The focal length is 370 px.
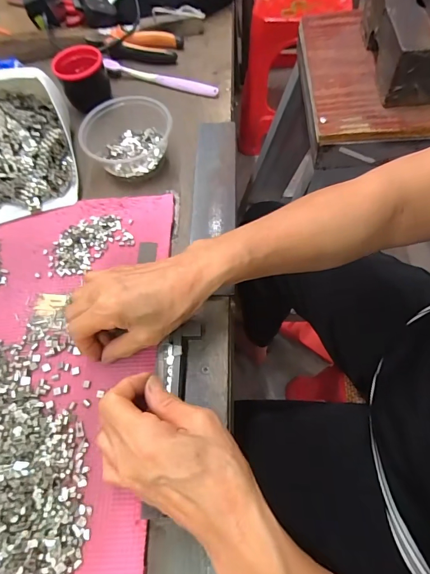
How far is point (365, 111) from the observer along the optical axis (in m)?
0.52

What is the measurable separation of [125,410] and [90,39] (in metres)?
0.60

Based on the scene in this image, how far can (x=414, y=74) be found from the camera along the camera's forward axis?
1.550 feet

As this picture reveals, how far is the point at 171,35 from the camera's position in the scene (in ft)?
1.83

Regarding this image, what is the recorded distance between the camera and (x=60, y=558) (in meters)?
0.27

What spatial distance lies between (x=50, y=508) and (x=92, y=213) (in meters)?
0.29

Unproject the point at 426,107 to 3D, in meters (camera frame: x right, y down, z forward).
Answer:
(0.291, -0.246, 0.505)

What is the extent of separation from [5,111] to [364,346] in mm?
536

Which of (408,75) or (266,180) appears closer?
(408,75)

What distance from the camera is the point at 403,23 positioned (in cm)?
48.1

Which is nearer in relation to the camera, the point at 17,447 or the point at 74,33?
the point at 17,447

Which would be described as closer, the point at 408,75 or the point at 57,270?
the point at 57,270

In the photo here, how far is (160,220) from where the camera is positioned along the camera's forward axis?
40.9 centimetres

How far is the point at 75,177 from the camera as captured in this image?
0.44 m

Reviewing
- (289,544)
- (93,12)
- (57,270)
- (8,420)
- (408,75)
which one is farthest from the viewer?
(93,12)

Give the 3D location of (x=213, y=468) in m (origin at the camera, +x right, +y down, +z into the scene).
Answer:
(-0.001, 0.110, 0.223)

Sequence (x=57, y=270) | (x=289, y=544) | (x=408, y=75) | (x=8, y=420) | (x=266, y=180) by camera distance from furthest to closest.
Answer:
1. (x=266, y=180)
2. (x=408, y=75)
3. (x=57, y=270)
4. (x=8, y=420)
5. (x=289, y=544)

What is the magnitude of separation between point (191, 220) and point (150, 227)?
4.6cm

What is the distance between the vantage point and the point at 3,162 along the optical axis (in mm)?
426

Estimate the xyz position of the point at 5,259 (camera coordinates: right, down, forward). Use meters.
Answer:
(-0.228, -0.030, 0.401)

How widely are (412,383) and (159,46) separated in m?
0.57

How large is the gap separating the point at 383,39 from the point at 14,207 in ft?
1.71

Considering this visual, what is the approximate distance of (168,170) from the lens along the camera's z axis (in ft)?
1.48
